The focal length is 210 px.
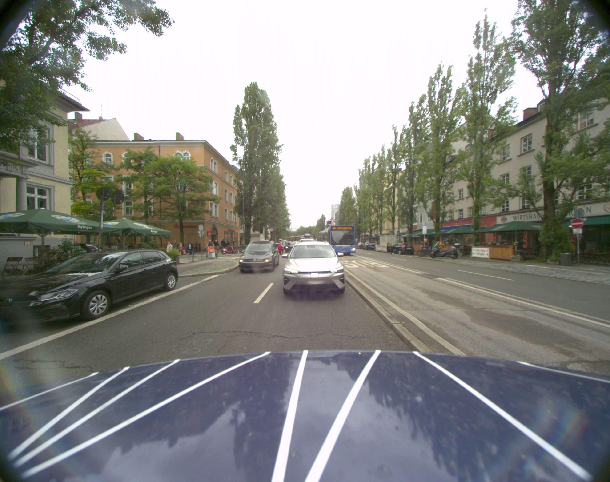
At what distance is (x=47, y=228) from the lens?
299 inches

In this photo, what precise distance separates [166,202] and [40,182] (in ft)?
68.4

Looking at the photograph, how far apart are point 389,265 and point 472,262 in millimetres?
7414

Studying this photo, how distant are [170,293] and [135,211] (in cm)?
2737

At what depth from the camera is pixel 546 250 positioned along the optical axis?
14.7 metres

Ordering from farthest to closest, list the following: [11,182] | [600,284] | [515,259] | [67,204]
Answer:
[515,259] > [67,204] > [11,182] > [600,284]

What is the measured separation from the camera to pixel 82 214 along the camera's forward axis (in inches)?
1028

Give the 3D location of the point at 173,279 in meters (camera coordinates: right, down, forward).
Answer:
(-4.57, 1.22, 7.37)

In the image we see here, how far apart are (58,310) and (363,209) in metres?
61.9

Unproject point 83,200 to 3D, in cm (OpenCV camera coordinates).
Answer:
(-3056, -592, 2937)

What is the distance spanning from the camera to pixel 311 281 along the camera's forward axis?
5.35 metres

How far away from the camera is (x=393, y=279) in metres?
8.07

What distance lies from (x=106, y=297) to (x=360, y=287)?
6668mm

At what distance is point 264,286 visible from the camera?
8.25 m

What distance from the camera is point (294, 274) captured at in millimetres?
5582

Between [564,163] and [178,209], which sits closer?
[564,163]

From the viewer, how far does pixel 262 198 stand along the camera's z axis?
3407cm

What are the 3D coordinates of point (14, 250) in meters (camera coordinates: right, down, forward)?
(-14.31, 0.36, 10.49)

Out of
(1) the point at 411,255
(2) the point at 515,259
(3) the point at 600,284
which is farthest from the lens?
(1) the point at 411,255

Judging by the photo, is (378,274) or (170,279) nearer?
(170,279)

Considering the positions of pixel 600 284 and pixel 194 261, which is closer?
pixel 600 284

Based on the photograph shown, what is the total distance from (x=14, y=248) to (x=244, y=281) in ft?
38.6

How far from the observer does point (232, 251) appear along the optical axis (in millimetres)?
27308
